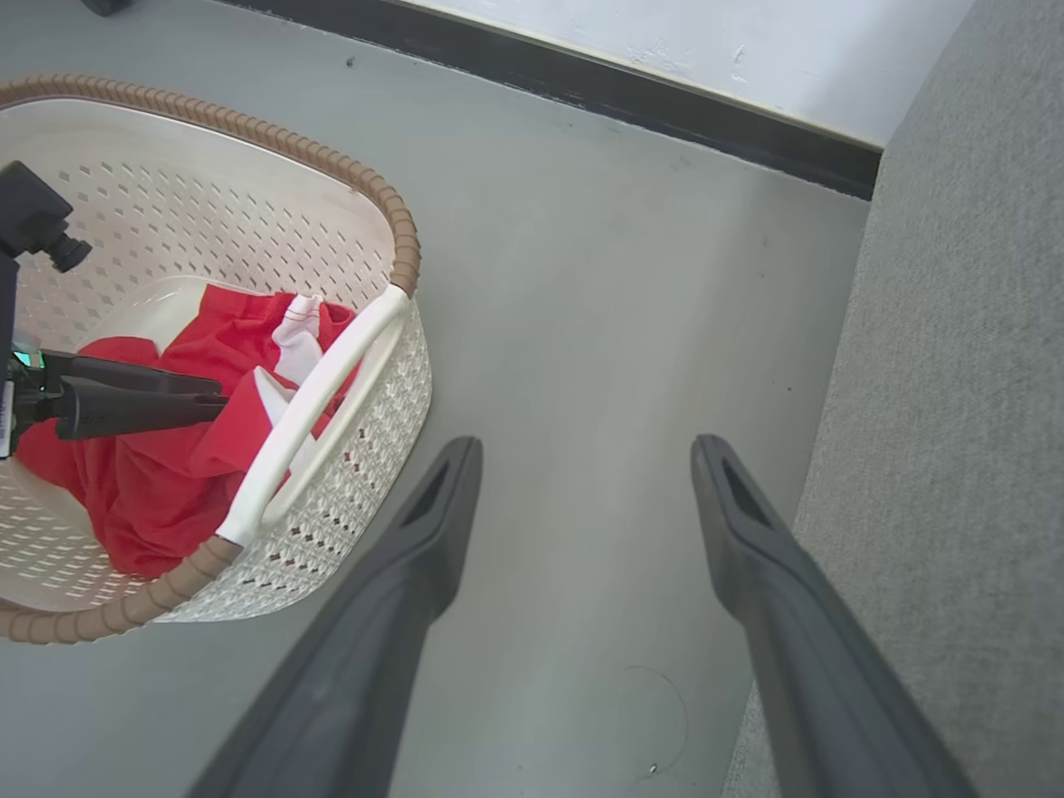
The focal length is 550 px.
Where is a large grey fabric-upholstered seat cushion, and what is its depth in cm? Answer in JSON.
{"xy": [1060, 522], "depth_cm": 9.4}
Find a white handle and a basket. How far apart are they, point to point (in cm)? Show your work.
White handle: at (385, 310), depth ~ 21.9 cm
Basket: at (220, 201), depth ~ 31.9 cm
Offset in the image plane ~ 16.9 cm
Depth offset = 31.9 - 21.9 = 10.0 cm
Distance = sqrt(offset in the image plane**2 + depth offset**2) = sqrt(16.9**2 + 10.0**2) = 19.6 cm
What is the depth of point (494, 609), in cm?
32.7
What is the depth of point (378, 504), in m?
0.316
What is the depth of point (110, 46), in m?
0.512
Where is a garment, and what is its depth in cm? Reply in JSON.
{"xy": [155, 481], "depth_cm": 28.6}
